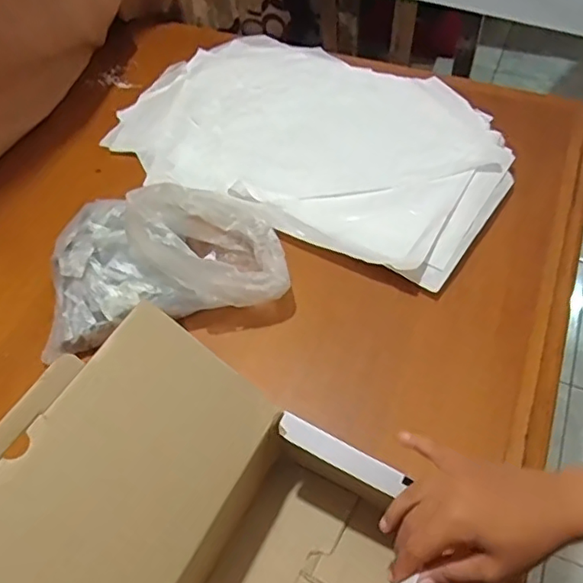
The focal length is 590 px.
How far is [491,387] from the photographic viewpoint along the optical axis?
611 millimetres

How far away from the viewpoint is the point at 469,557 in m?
0.402

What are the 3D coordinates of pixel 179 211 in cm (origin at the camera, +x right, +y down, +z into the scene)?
(-12.4, -8.8, 65.1)

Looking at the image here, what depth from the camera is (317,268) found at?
680mm

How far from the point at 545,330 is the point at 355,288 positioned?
211 mm

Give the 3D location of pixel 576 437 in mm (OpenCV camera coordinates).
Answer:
(662, 339, 1373)

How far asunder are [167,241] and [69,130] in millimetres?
401

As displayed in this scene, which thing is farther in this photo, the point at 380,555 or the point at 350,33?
the point at 350,33

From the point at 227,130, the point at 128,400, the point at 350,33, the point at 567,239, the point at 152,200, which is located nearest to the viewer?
the point at 128,400

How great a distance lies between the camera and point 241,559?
517 mm

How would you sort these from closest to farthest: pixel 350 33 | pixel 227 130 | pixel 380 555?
pixel 380 555 → pixel 227 130 → pixel 350 33

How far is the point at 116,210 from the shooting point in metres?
0.645

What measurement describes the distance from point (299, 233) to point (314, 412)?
21.4 cm

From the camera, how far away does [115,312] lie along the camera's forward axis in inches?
24.55

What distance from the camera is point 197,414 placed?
469 mm

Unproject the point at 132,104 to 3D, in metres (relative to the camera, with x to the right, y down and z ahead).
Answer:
(-0.244, -0.288, 0.902)

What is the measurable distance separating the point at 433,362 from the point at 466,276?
0.114 meters

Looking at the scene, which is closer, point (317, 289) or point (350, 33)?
point (317, 289)

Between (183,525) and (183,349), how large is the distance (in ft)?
0.445

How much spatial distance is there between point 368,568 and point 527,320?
0.321 m

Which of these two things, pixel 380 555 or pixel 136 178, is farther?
pixel 136 178

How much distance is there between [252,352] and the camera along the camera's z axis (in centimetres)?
64.7

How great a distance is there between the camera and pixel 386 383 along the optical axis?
2.057 feet
